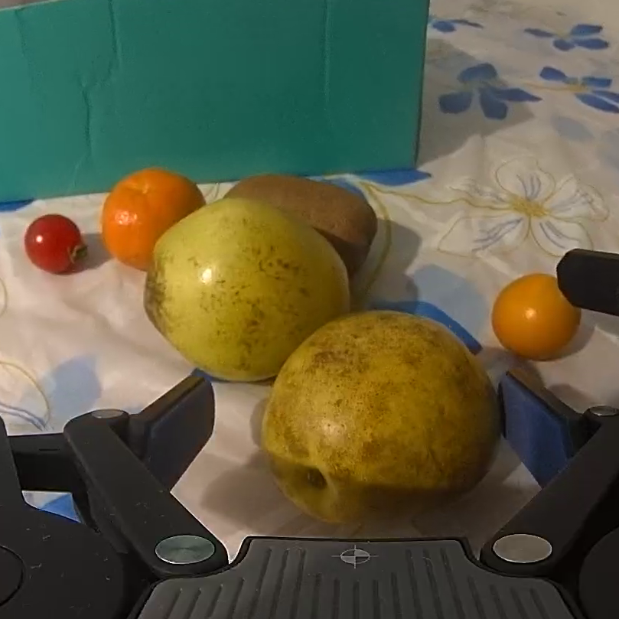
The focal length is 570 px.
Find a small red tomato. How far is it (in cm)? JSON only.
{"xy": [53, 243], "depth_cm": 22.5}
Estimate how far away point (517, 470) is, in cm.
16.0
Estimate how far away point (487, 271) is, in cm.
24.8
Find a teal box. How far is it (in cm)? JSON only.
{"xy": [168, 77], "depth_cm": 26.1}
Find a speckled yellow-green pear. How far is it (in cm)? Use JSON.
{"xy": [382, 418], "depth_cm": 11.3}
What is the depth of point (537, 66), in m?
0.506
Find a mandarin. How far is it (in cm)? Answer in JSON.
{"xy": [149, 215], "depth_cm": 22.2}
